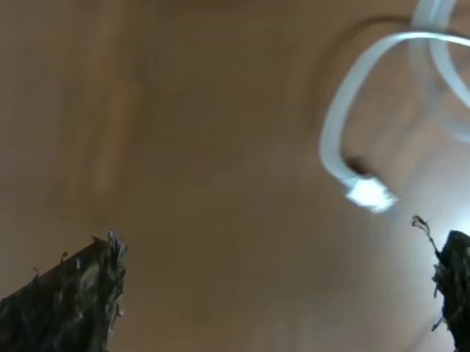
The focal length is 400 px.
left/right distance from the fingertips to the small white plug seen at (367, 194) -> right 0.059m
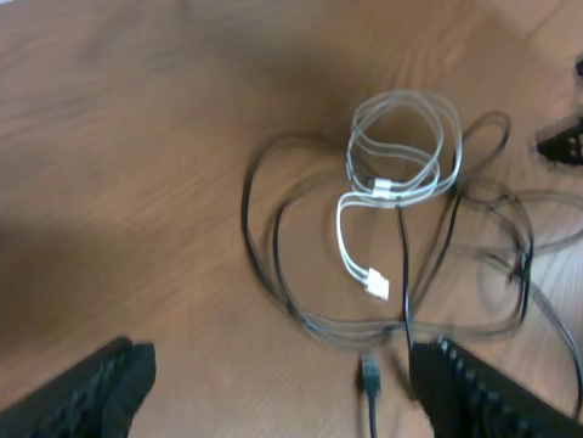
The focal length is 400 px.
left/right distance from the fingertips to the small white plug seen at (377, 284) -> right 0.087m
